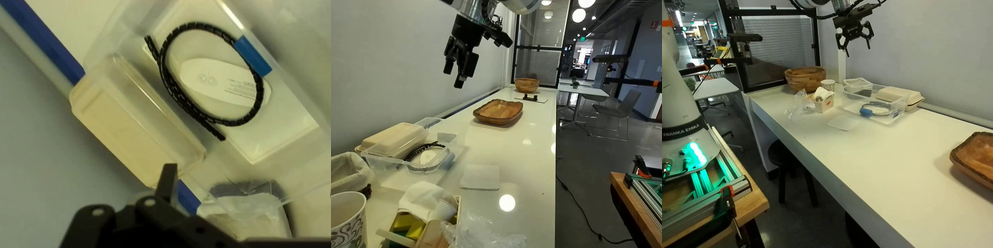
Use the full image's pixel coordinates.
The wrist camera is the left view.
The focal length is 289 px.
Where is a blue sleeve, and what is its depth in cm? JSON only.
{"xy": [252, 55], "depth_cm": 39.9}
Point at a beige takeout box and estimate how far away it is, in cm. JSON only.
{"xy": [110, 129], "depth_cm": 47.8}
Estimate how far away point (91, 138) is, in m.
0.602
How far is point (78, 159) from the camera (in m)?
0.566
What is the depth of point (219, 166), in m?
0.557
